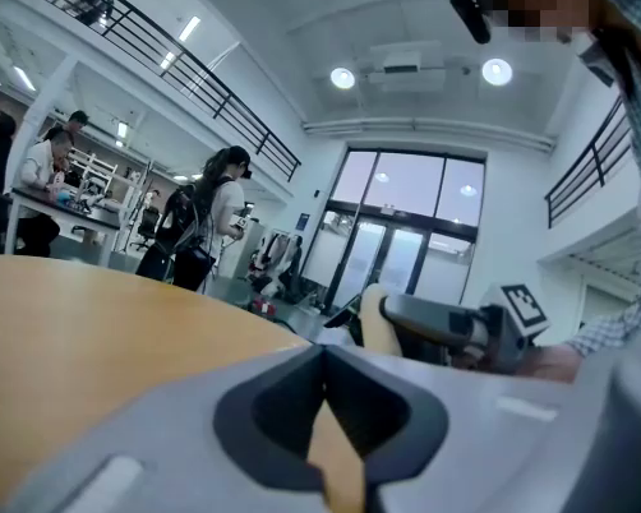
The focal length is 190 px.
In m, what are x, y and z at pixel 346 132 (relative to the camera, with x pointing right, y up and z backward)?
(0.621, 2.874, -3.953)

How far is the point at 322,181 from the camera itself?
413.0 centimetres

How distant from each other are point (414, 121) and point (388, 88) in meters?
0.831

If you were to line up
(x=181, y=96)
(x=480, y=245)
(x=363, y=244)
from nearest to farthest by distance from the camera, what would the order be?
(x=181, y=96)
(x=480, y=245)
(x=363, y=244)

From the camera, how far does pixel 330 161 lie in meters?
4.183

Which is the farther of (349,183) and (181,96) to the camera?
(349,183)

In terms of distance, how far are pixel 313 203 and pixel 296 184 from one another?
76.5 centimetres

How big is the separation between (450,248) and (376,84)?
3709 mm

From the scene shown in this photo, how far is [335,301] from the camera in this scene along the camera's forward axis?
376.7 centimetres

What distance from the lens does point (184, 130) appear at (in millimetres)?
2215

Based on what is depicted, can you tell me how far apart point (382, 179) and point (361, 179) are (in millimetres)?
460

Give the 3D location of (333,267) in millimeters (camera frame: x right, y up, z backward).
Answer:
(272, -220, -3862)

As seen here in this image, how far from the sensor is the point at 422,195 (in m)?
3.459

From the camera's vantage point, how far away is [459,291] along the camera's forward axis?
2884 millimetres

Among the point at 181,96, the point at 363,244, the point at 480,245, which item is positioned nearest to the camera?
the point at 181,96

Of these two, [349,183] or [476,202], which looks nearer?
[476,202]

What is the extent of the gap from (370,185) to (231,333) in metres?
4.177

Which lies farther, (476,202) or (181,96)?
(476,202)

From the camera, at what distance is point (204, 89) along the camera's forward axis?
221.4cm

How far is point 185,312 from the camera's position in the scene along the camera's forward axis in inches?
14.53

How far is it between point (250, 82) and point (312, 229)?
10.711 ft

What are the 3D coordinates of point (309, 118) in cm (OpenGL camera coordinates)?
(-25.1, 347.1, -417.0)

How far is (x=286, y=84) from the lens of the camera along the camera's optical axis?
328.5 cm
